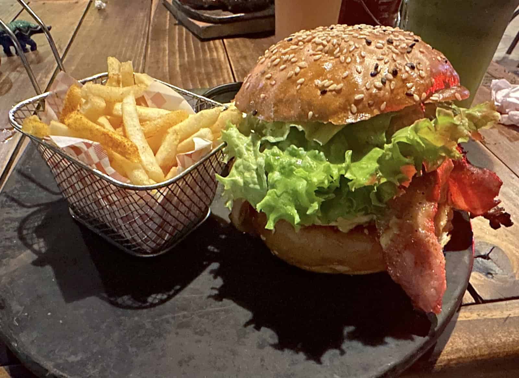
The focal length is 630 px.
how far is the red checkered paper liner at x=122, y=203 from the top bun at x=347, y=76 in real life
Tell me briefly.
Straight line: 0.13 m.
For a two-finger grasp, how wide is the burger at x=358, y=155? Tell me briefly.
About 0.13 m.
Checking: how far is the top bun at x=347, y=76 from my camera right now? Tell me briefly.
Close to 0.31 m.
